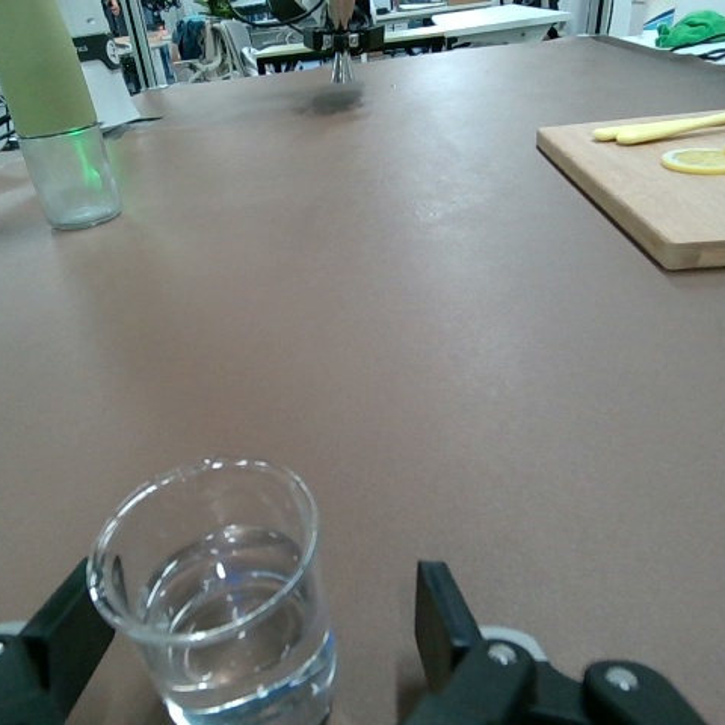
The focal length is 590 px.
(1) Counting pixel columns from the left edge, does the wooden cutting board at (692,222) come after the middle column?
Solution: Yes.
(2) Sliding the wooden cutting board at (692,222) straight sideways out of the frame, which way is the shorter trip, right or left?
Solution: Right.
